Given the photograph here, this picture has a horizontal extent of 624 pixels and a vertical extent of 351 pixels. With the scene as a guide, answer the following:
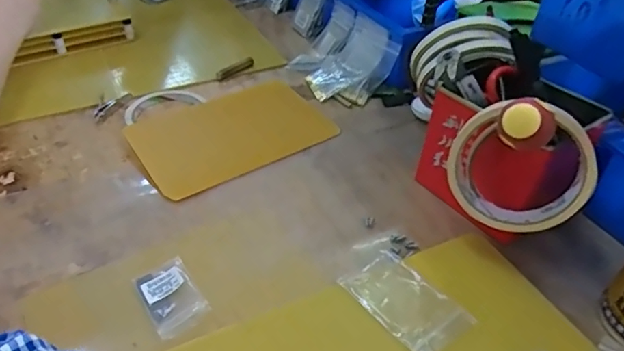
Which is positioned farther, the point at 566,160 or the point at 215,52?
the point at 215,52

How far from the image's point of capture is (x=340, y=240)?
414mm

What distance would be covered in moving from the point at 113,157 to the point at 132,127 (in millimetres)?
44

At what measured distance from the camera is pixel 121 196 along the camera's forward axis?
1.431 ft

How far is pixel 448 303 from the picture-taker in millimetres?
371

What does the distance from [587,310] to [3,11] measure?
0.635 metres

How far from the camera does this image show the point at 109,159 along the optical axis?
18.50 inches

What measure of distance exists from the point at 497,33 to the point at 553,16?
4.9 cm

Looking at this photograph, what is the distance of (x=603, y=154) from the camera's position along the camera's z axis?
428 millimetres

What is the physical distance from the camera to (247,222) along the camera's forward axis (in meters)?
0.424

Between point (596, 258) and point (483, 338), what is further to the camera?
point (596, 258)

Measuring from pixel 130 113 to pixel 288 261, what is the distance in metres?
0.267

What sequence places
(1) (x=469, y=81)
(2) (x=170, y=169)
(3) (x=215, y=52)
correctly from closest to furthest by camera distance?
(1) (x=469, y=81) < (2) (x=170, y=169) < (3) (x=215, y=52)

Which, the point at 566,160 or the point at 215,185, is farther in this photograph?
the point at 215,185

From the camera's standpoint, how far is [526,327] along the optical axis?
1.182 ft

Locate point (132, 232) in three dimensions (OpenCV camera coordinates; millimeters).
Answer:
(-154, 49, 412)

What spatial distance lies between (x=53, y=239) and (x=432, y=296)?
12.06 inches

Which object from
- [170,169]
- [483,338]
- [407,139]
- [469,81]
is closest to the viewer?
[483,338]

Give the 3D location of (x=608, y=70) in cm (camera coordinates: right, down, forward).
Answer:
(22.9, -8.2, 41.5)

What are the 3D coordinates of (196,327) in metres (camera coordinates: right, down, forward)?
(-0.081, 0.106, 0.339)

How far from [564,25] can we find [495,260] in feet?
0.662

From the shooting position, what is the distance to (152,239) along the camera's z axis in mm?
408

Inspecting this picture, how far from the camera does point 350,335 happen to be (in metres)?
0.346
